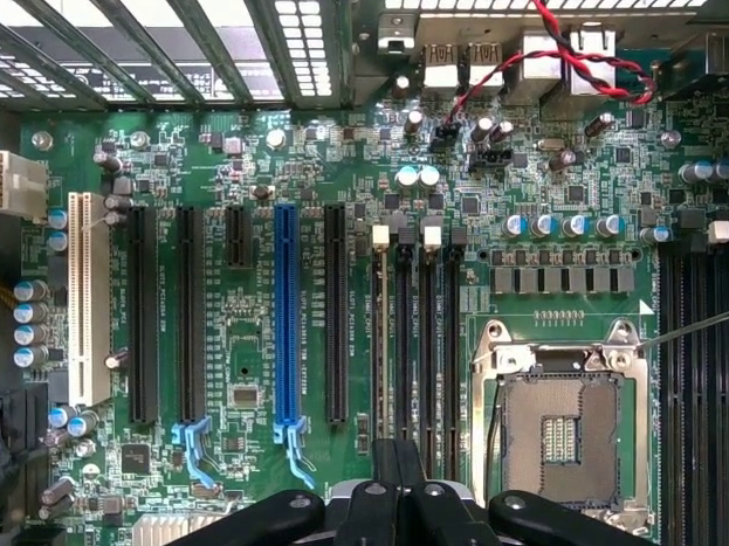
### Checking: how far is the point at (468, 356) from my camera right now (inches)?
7.8 inches

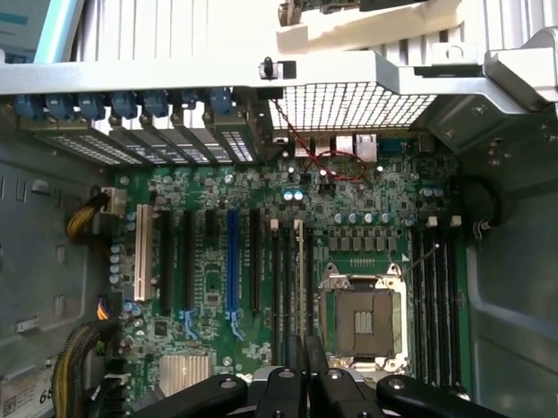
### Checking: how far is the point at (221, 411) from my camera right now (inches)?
3.7 inches

